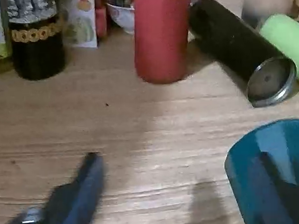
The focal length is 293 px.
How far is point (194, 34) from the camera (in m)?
0.411
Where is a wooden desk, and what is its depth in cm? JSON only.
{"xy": [155, 138], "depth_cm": 26.0}
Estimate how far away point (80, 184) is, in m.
0.092
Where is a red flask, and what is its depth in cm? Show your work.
Location: (160, 29)
Opposite edges: (134, 21), (188, 25)
Size in the image = sqrt((188 - 134)^2 + (25 - 21)^2) = 54 px
Real size: about 5.7 cm
Distance = focal length * real size / size in the image = 293 * 5.7 / 54 = 30.9 cm
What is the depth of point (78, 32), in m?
0.389
